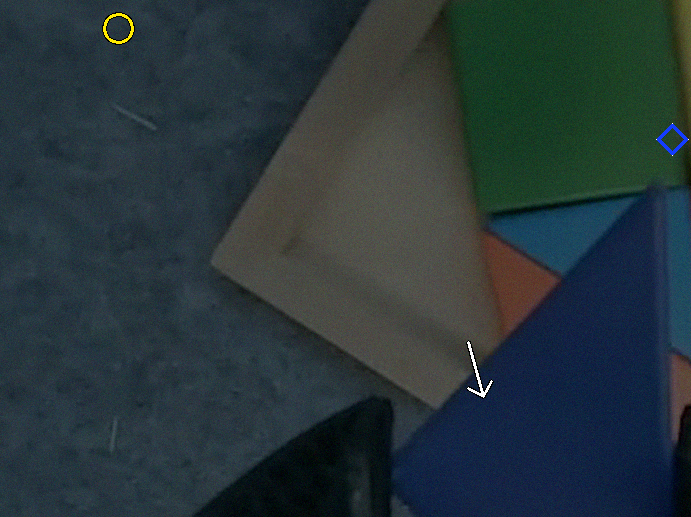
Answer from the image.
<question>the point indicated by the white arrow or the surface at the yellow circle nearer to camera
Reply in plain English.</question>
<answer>Looks like the point indicated by the white arrow.</answer>
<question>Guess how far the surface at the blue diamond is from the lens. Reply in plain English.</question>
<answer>Roughly 15.3cm.</answer>
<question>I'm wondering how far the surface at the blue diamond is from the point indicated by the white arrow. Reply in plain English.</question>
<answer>6.7cm</answer>
